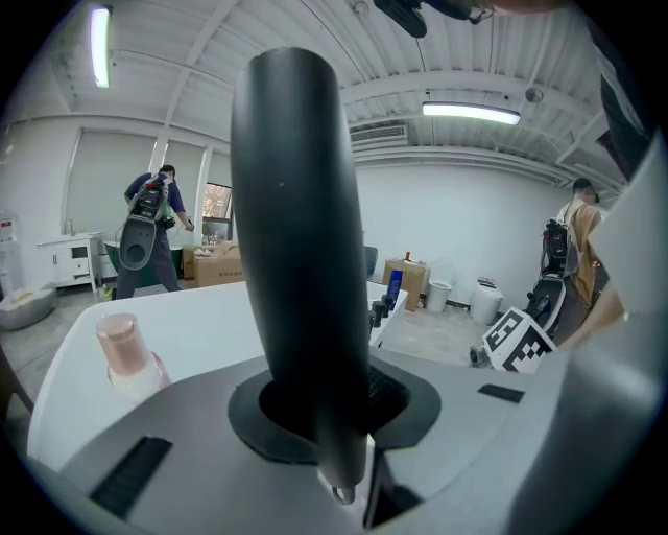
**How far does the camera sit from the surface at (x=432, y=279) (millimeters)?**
2267

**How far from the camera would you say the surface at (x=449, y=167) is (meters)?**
2.099

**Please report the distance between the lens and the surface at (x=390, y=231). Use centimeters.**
284.5

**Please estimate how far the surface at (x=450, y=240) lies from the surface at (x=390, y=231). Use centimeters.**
108.3

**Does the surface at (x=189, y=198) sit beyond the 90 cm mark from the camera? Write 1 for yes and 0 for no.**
1

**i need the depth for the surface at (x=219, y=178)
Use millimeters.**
2662

